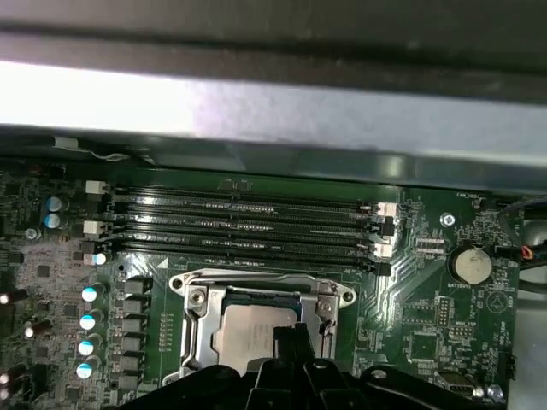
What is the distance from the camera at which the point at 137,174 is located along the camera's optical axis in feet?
0.604

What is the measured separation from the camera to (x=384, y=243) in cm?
17.1

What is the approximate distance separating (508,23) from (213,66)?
32 mm

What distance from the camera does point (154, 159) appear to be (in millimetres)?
181

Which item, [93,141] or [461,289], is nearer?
[93,141]

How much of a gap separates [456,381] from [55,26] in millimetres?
221

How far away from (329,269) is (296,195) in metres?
0.045

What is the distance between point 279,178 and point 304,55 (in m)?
0.147

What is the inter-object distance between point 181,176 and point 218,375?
11.1cm

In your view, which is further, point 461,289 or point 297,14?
point 461,289

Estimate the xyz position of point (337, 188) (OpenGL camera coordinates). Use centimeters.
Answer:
(3.6, 1.1, -18.5)

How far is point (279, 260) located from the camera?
0.185m

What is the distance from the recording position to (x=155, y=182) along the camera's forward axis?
18.4 centimetres

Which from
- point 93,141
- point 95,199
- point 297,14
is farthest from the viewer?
point 95,199

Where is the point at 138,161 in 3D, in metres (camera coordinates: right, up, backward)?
(-0.073, 0.025, -0.184)

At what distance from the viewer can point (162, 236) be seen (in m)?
0.184

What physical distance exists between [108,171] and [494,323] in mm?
230

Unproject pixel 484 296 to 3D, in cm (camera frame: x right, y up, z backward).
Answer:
(11.9, -5.0, -18.8)

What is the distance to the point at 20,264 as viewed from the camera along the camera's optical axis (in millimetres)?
185

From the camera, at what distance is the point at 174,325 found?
7.34 inches

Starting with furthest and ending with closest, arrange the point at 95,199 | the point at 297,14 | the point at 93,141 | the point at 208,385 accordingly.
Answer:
the point at 95,199
the point at 93,141
the point at 208,385
the point at 297,14

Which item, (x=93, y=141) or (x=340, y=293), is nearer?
(x=93, y=141)

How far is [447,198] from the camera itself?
0.187m
